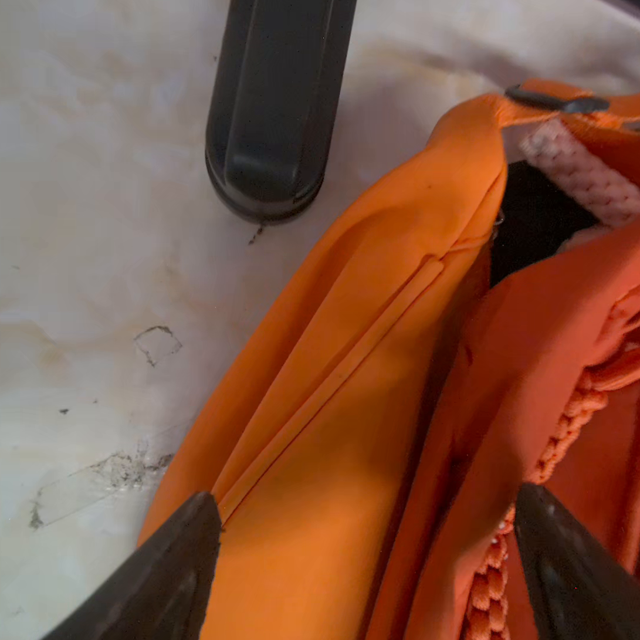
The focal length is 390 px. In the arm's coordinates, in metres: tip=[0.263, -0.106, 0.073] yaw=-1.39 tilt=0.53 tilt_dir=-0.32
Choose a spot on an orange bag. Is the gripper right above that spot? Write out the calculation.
Orange bag: pixel (363, 481)
Spot straight below the gripper: (347, 485)
Offset right in the picture ≈ 0.005 m
Offset up in the picture ≈ 0.000 m
Picture right, in the arm's axes = (cos(yaw), sin(yaw)) = (cos(-1.39), sin(-1.39)) = (0.180, -0.984)
Picture up, in the arm's axes = (-sin(yaw), cos(yaw)) = (0.984, 0.180)
Move = offset right × picture right + offset up × picture up = 0.005 × (0.180, -0.984) + 0.000 × (0.984, 0.180) = (0.001, -0.005) m
Target = tip + move = (0.263, -0.106) + (0.001, -0.005) = (0.264, -0.111) m
Distance to move = √(0.001² + (-0.005)²) = 0.005 m
Lined up (within 0.02 m)? 0.005 < 0.02, so yes
